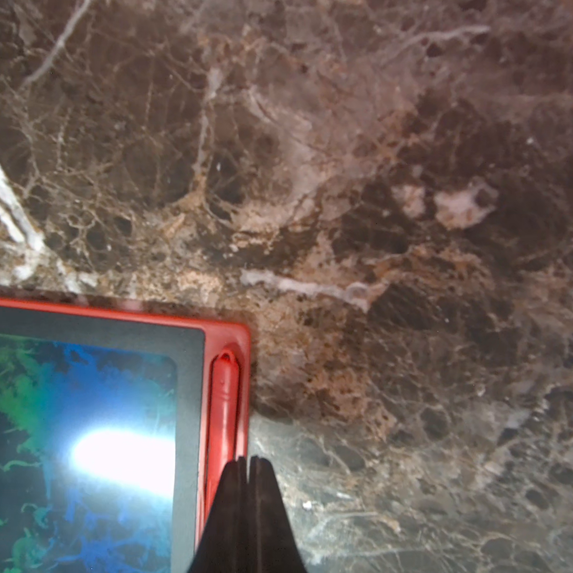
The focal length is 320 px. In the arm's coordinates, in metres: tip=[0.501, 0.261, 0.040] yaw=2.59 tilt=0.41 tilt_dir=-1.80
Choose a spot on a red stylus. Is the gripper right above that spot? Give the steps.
Red stylus: pixel (224, 397)
Where the gripper would land: (251, 441)
Error right in the image ≈ -0.009 m
Error up in the image ≈ 0.017 m
Image right, in the arm's axes = (cos(yaw), sin(yaw)) = (cos(2.59), sin(2.59)) = (-0.852, 0.524)
Image up, in the arm's axes = (-sin(yaw), cos(yaw)) = (-0.524, -0.852)
Move = error right × image right + error up × image up = -0.009 × (-0.852, 0.524) + 0.017 × (-0.524, -0.852) = (-0.001, -0.019) m
New position = tip + move = (0.501, 0.261) + (-0.001, -0.019) = (0.500, 0.242) m
Length of the move = √((-0.001)² + (-0.019)²) = 0.019 m
Lined up (within 0.02 m)? 0.019 < 0.02, so yes
